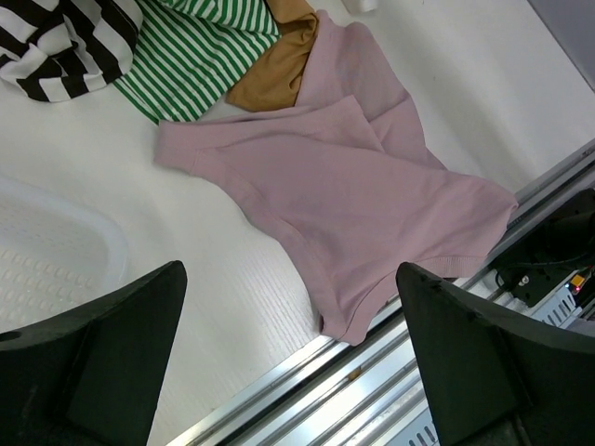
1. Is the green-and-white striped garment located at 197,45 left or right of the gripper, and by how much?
left: 11 cm
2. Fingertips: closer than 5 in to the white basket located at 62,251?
no
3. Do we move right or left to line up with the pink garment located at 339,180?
right
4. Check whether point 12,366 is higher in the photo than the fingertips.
no
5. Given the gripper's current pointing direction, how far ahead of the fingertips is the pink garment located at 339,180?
~21 cm
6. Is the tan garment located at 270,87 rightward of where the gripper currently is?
no
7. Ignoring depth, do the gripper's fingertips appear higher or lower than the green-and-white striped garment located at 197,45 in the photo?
lower
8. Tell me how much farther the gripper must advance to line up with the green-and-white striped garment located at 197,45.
~31 cm
